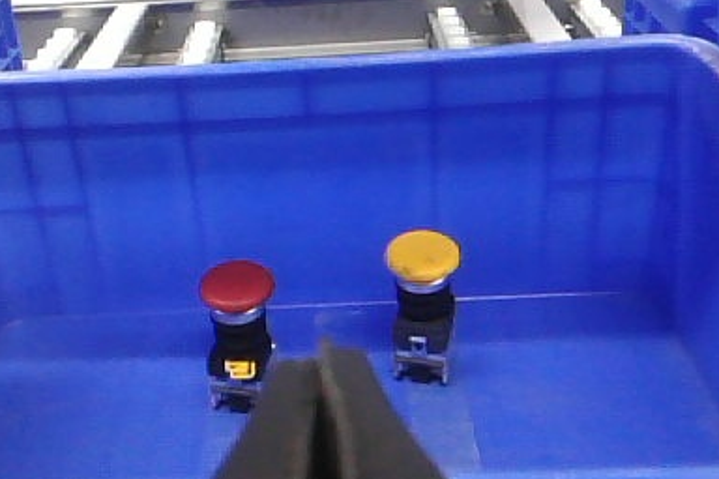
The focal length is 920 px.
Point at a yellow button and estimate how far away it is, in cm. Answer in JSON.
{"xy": [422, 257], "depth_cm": 47.5}
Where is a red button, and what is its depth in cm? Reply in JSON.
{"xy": [234, 287], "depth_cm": 46.9}
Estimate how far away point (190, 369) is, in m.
0.53
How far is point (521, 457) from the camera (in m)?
0.45
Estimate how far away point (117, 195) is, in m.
0.54
